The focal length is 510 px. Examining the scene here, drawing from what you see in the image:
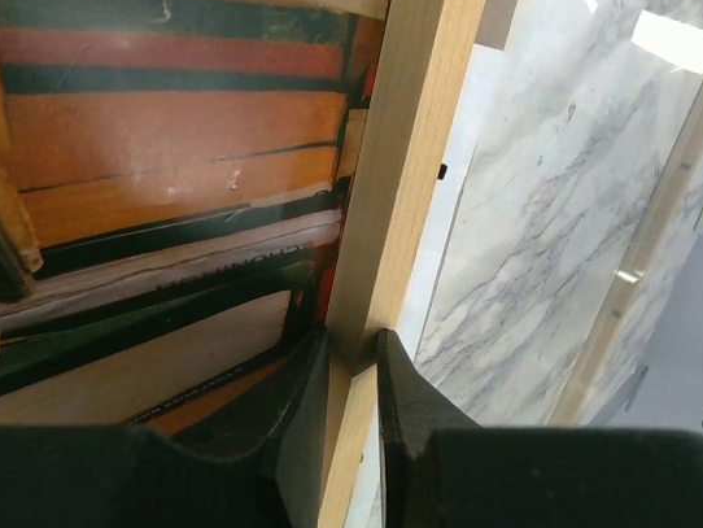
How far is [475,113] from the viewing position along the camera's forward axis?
15.9 cm

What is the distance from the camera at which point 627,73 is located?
0.770 feet

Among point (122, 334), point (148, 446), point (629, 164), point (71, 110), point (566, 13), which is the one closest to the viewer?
point (148, 446)

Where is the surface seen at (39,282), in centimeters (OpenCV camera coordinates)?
(-5.4, 0.3, 9.0)

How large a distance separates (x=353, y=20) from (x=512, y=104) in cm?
8.6

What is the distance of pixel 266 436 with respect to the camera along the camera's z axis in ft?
0.238

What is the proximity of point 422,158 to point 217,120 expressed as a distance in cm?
4.9

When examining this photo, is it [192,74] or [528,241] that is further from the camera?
[528,241]

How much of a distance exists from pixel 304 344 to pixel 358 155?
0.163ft

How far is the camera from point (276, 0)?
0.098m

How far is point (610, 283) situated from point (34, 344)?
1.278 feet

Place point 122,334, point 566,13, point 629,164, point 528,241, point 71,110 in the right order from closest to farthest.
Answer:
point 71,110
point 122,334
point 566,13
point 528,241
point 629,164

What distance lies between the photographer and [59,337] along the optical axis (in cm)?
9.7

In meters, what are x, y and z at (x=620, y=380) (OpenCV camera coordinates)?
(0.353, 0.153, 0.645)

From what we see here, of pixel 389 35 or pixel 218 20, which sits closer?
pixel 218 20

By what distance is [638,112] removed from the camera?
0.881ft

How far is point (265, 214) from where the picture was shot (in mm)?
118

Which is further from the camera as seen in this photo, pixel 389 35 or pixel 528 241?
pixel 528 241

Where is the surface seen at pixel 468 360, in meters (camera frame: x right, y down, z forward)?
(0.058, 0.048, 0.250)

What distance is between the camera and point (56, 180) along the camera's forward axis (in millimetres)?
85

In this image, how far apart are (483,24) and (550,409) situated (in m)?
0.373

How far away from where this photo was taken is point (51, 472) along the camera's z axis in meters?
0.033

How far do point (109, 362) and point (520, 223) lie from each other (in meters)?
0.175
